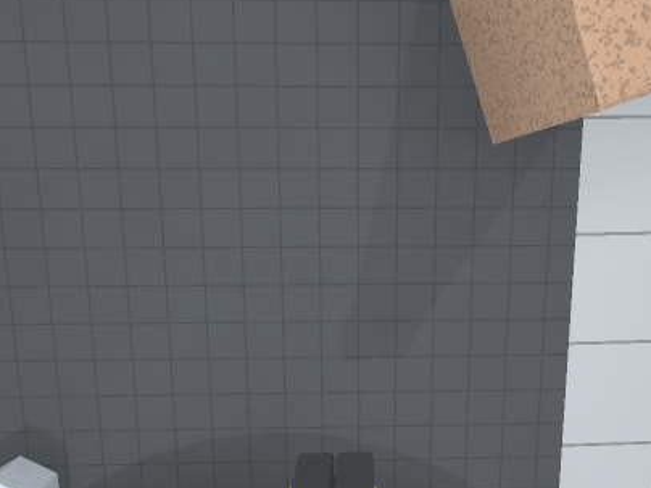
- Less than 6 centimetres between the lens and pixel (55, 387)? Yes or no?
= No.
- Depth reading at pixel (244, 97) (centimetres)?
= 11.0
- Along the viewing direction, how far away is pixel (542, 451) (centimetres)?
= 11.8
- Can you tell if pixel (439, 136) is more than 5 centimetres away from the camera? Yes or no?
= Yes.
